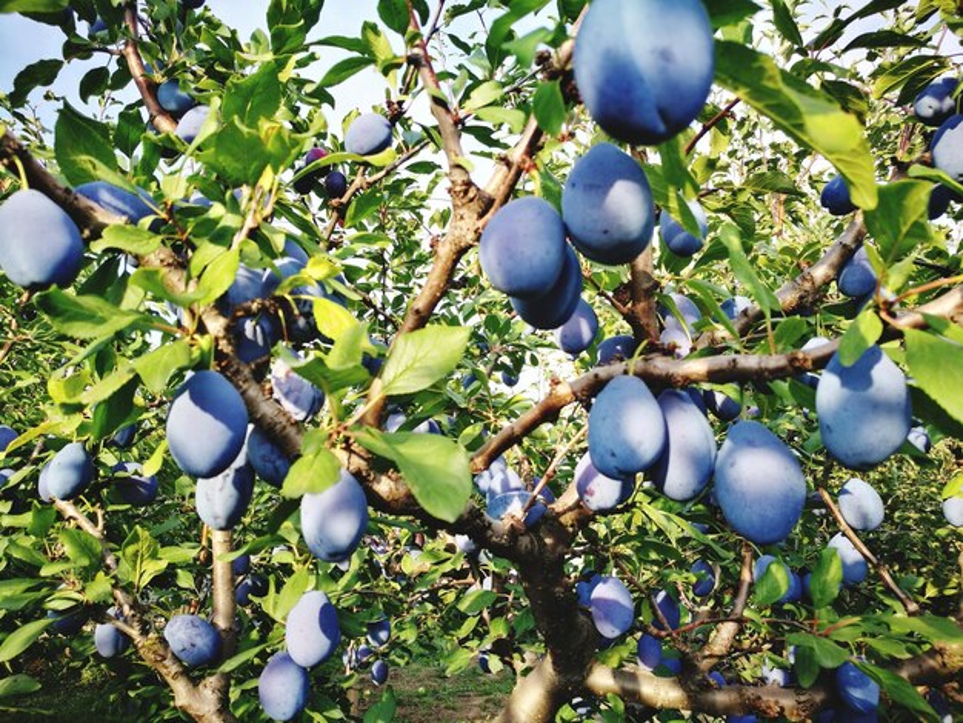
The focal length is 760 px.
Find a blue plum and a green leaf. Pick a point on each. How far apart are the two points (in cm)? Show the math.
Blue plum: at (863, 409), depth ≈ 29.6 cm
Green leaf: at (800, 114), depth ≈ 21.5 cm
Offset across the image ≈ 10.7 cm
Depth offset = 29.6 − 21.5 = 8.1 cm
Total distance = √(offset across the image² + depth offset²) = √(10.7² + 8.1²) = 13.4 cm
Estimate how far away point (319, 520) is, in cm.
37.0
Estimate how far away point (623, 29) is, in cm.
24.0
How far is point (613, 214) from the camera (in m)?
0.30
